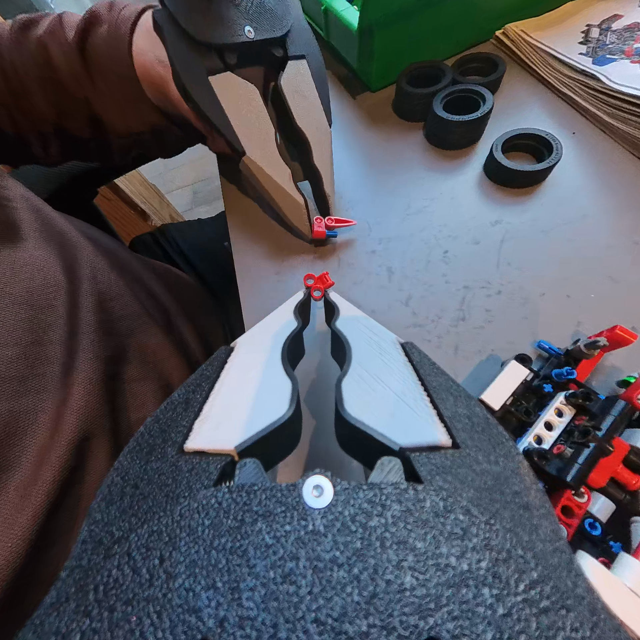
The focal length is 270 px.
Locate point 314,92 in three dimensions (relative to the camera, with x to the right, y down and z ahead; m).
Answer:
(-0.004, -0.146, 0.173)

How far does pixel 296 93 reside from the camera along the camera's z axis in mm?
168

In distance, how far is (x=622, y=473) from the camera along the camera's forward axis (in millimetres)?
102

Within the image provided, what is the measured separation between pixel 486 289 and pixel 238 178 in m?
0.219

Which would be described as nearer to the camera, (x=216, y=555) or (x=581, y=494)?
(x=216, y=555)

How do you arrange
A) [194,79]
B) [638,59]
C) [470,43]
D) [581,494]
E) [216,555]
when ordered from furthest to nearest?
[470,43]
[638,59]
[194,79]
[581,494]
[216,555]

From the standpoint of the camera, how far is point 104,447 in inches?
6.21

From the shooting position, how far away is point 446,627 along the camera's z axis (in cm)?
3.7

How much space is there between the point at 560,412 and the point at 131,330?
25.3 centimetres

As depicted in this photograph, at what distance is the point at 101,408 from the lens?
0.523ft

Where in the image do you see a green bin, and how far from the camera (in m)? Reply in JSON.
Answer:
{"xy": [398, 31], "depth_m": 0.214}

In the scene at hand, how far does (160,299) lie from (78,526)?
0.500ft

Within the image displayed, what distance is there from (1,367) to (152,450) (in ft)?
0.484

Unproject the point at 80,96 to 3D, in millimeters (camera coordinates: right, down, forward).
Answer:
(-203, -189, 227)

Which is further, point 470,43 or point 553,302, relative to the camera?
point 470,43

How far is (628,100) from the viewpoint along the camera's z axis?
179mm

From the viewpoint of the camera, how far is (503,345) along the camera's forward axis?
0.499ft

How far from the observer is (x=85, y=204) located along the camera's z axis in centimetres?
36.1
